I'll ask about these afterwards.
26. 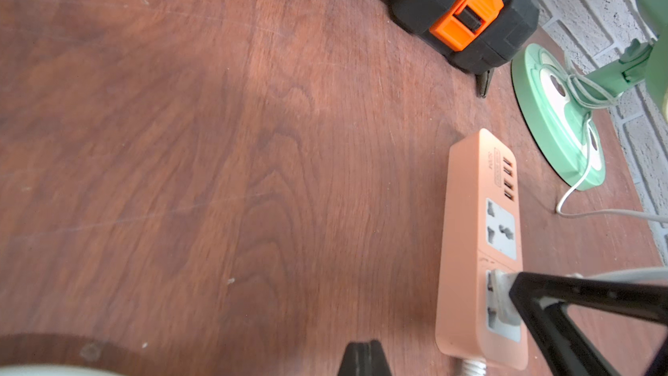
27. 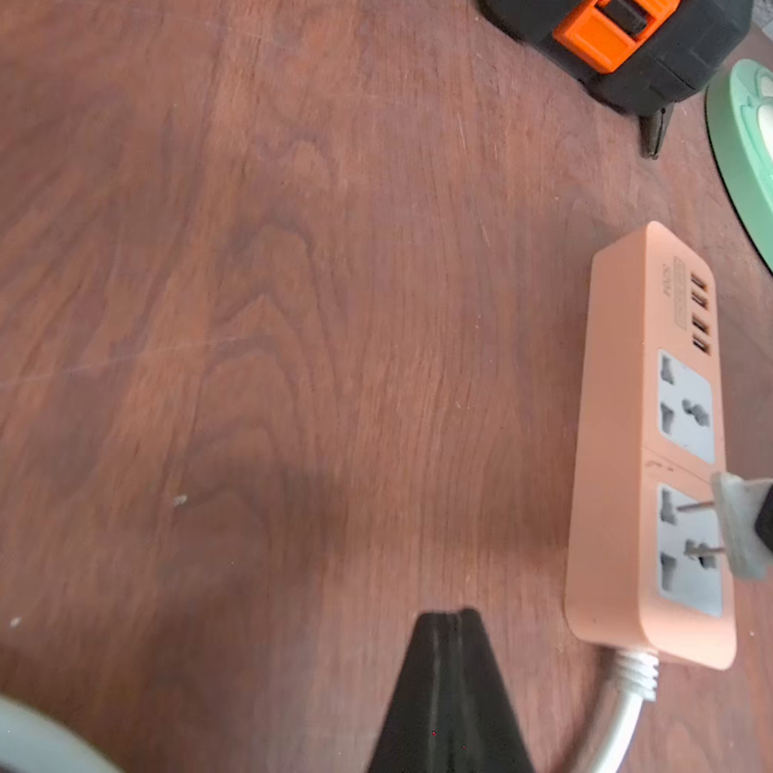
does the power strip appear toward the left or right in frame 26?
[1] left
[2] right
[2] right
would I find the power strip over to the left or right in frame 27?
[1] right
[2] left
[1] right
